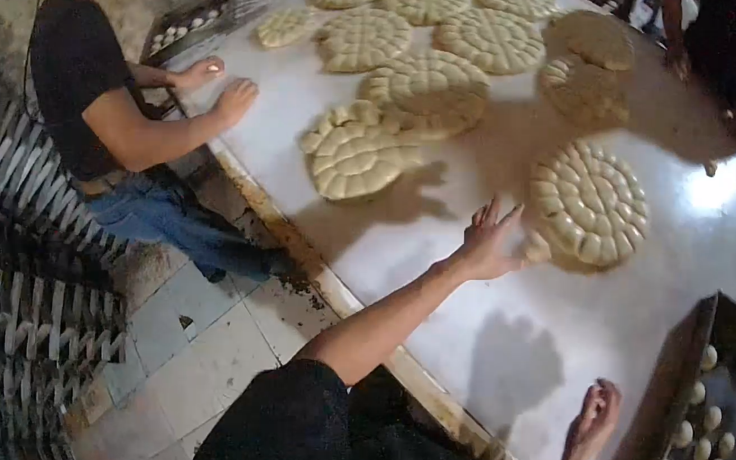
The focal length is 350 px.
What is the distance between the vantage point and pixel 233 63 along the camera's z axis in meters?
0.947

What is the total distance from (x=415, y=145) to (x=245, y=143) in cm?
52.9

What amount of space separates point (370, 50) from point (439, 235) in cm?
51.3

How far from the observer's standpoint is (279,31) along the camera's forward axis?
0.899 meters

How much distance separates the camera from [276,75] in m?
0.895

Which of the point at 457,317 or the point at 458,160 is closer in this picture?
the point at 457,317

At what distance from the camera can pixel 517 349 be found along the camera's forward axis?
49.4 centimetres

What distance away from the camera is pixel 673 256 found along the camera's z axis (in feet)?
1.519

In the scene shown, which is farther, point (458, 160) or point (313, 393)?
point (458, 160)

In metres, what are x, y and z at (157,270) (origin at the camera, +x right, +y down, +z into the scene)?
(-1.247, 0.233, 1.758)

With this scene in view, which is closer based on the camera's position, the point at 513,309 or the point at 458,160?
the point at 513,309

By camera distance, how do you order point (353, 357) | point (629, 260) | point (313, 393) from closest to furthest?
point (313, 393) < point (353, 357) < point (629, 260)

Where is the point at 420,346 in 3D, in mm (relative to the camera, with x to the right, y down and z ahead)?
(83, 185, 526)

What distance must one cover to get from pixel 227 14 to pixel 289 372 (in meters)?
1.283

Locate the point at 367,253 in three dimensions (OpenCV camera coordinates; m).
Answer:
(-0.001, 0.042, 0.624)

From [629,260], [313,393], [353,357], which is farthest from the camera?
[629,260]

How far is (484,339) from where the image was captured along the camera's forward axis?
0.512 metres

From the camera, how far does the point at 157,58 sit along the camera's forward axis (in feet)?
3.798

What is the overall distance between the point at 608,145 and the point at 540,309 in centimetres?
37.5

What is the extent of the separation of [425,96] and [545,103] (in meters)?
0.260

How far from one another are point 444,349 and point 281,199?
59.5 cm

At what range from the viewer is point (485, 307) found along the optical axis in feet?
1.721

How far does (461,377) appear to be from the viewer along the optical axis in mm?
505
